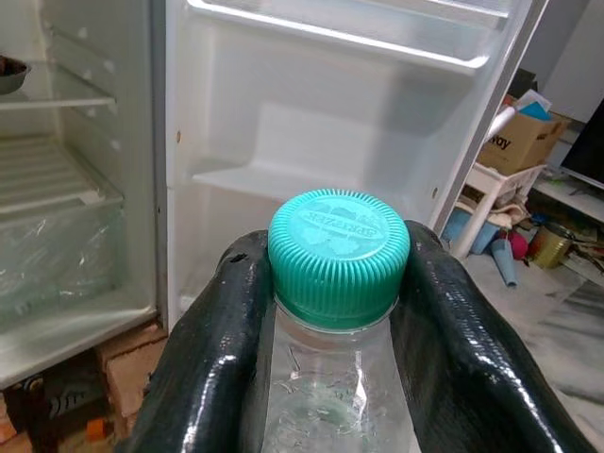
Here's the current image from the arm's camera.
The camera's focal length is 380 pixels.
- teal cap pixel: (339, 256)
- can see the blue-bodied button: No.
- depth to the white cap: No white cap visible.
